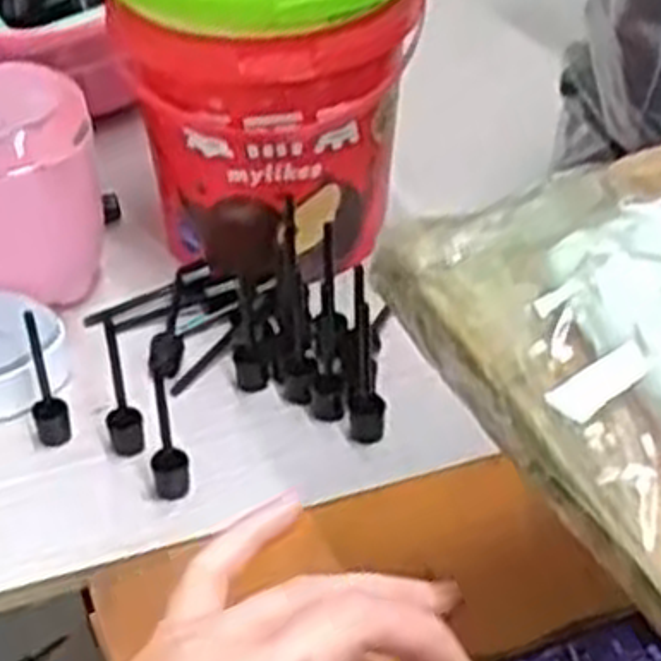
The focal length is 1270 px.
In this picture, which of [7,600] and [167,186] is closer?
[7,600]

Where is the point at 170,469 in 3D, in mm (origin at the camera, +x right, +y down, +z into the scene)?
(-62, 53, 484)

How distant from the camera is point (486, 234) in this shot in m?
0.38

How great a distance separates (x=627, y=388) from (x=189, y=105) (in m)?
0.28

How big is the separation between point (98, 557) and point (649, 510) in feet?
0.78

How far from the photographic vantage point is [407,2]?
542 millimetres

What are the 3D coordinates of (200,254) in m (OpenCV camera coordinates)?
(-0.062, -0.035, 0.602)

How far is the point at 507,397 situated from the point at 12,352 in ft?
0.85

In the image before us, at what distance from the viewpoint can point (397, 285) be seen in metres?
0.37

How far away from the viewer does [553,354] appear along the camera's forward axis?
0.33 meters

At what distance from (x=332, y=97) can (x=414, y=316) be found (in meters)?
0.19

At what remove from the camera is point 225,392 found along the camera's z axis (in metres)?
0.54

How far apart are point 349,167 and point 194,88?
78 millimetres

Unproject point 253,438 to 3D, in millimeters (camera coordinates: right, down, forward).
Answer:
(-32, 45, 523)

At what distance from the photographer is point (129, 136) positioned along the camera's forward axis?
2.331 feet

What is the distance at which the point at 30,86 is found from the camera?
21.55 inches

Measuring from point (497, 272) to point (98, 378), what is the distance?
0.24 m

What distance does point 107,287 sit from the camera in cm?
59.0

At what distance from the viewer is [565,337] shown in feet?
1.09
